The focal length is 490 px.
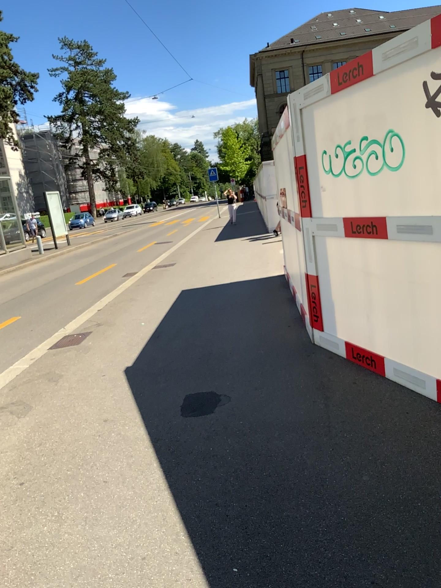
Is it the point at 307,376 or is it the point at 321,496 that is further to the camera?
the point at 307,376

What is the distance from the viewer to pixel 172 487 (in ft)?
8.32

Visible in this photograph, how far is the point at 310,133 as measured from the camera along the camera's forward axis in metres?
3.85

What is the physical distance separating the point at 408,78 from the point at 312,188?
1.38 meters

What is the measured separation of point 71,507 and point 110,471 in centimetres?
34

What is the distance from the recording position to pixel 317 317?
4.43 m

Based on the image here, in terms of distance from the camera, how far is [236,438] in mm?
2939

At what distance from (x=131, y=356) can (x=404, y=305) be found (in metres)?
2.83

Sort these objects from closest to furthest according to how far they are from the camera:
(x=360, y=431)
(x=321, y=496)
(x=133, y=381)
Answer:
(x=321, y=496), (x=360, y=431), (x=133, y=381)

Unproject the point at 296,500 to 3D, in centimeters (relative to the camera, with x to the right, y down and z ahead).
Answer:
(35, 96, 228)

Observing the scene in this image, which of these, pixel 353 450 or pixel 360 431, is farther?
pixel 360 431

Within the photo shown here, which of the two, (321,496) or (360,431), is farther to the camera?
(360,431)

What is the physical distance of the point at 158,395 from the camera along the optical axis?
377 cm

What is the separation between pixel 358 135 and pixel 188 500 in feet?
8.10

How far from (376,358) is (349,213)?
3.49ft

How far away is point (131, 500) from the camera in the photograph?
2479mm

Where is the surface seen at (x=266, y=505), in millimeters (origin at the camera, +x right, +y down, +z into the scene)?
(208, 985, 2279)

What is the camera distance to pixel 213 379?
155 inches

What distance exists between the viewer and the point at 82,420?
3.56 meters

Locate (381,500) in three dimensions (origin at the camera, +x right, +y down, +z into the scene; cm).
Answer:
(71, 93, 219)

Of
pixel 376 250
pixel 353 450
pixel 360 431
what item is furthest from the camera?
pixel 376 250

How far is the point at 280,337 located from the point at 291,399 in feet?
4.72

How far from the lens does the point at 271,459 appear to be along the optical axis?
2.66 m
